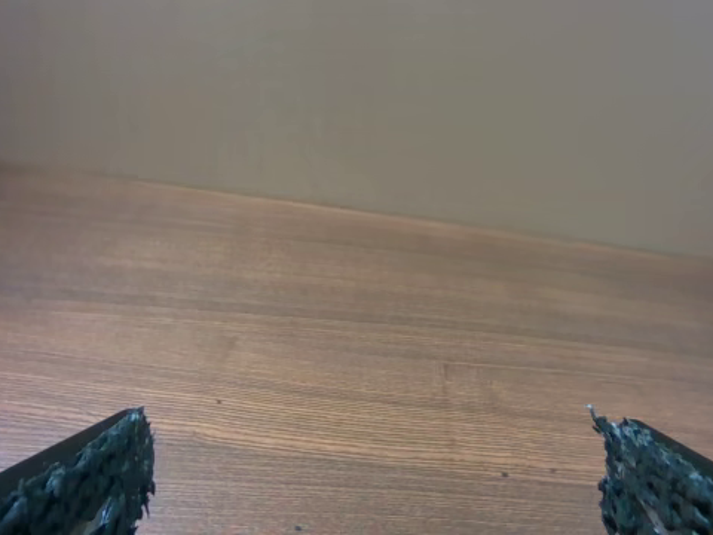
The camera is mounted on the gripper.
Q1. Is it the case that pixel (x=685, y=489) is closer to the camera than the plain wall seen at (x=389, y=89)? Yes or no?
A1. yes

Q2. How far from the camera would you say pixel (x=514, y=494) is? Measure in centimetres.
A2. roughly 28.3cm

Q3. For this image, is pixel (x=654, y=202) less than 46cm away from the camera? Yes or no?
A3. no

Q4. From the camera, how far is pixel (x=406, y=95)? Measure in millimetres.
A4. roughly 556mm

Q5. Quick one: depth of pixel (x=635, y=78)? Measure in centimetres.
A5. roughly 52.8cm

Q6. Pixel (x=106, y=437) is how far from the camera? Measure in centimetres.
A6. roughly 8.3cm

